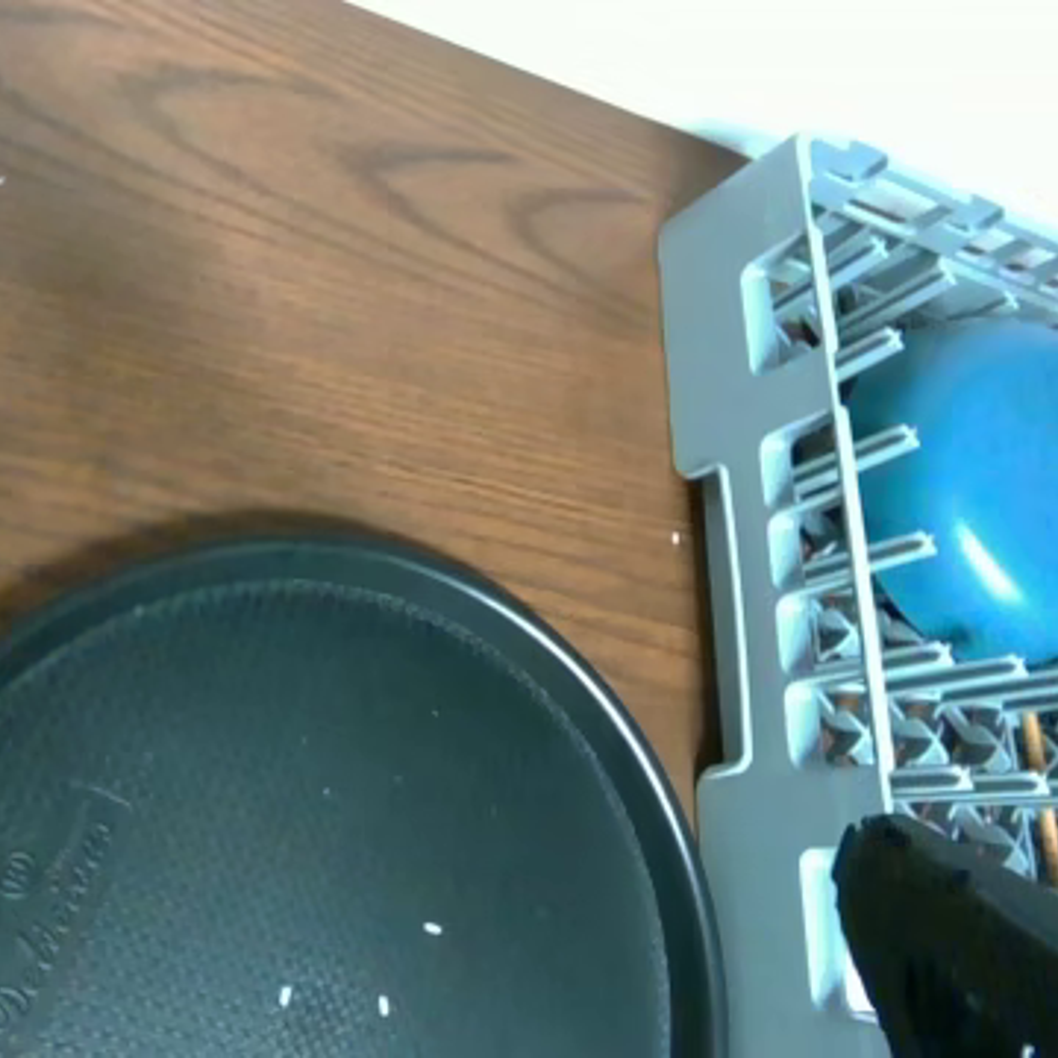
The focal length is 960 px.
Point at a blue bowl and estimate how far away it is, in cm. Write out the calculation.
Location: (1038, 489)
Edges: (993, 321), (1043, 659)
Apparent size = sqrt((1043 - 993)**2 + (659 - 321)**2) = 342 px
Actual size ~ 17.5 cm
Depth = focal length * actual size / apparent size = 960 * 17.5 / 342 = 49.1 cm
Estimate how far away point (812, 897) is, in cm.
39.2
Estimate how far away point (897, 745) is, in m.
0.500
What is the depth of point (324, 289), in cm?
44.5
